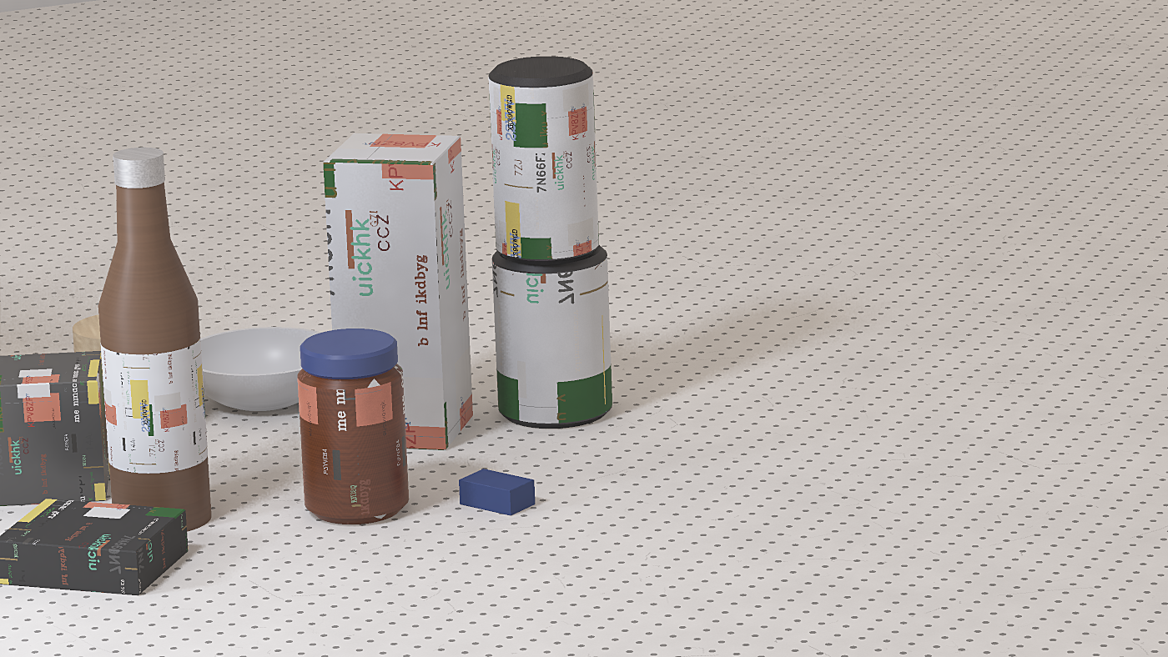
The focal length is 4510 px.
### Report the point-to-point distance between the block near (496, 492) and the box near (93, 546). Measure in metres.
0.26 meters

### What's the distance from my viewpoint to the box near (93, 546) in metres?
2.63 meters

### Distance between the bowl near (254, 367) and the jar near (352, 426) please
Measure in metres.
0.31 meters

### Which has the larger depth value, the bowl near (254, 367) or the spot at (17, 645)?
the bowl near (254, 367)

### Could you estimate how far the jar near (352, 426) is from the camera in metres?
2.70 meters

